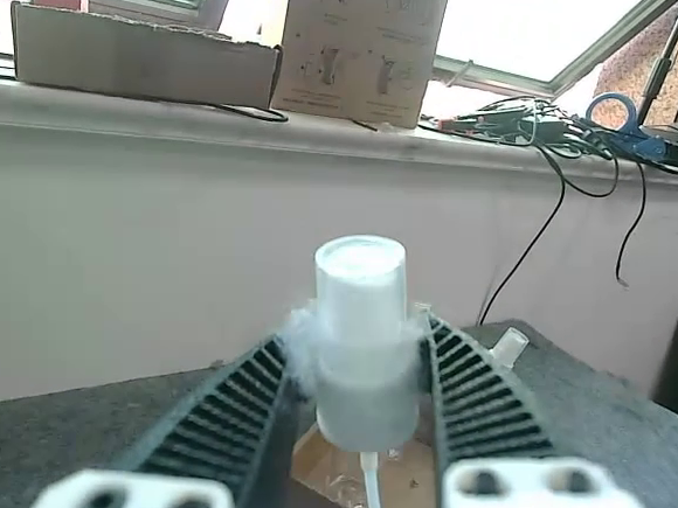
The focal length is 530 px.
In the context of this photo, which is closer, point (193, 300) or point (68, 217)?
point (68, 217)

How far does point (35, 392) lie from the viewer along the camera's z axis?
463 mm

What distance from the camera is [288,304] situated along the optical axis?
0.569 m

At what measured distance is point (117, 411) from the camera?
48.7cm

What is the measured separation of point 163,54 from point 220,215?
0.152 meters

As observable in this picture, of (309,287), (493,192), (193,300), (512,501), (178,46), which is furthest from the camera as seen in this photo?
(493,192)

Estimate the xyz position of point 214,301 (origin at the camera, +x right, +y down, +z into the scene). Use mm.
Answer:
(-122, 47, 523)

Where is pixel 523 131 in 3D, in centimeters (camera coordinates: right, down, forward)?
(24.4, -16.3, 69.6)

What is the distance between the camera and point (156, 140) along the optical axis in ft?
1.449

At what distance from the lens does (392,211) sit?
1.972ft

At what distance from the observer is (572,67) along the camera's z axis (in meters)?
0.958

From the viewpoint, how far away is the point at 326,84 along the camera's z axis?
0.524 metres

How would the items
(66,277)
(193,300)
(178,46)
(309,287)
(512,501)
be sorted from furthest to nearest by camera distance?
(309,287) > (193,300) > (66,277) > (178,46) > (512,501)

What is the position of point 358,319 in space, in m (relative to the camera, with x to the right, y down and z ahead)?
(0.004, 0.013, 0.107)

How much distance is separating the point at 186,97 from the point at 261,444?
37.7 cm

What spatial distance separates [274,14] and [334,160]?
0.149 meters

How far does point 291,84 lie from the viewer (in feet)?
1.663

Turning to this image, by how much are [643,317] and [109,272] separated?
95.2cm

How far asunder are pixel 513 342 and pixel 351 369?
33.1 centimetres

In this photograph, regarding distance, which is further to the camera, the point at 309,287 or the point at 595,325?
the point at 595,325

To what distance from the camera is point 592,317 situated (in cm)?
90.7

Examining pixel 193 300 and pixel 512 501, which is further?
pixel 193 300

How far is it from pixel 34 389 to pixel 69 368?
3.1 cm
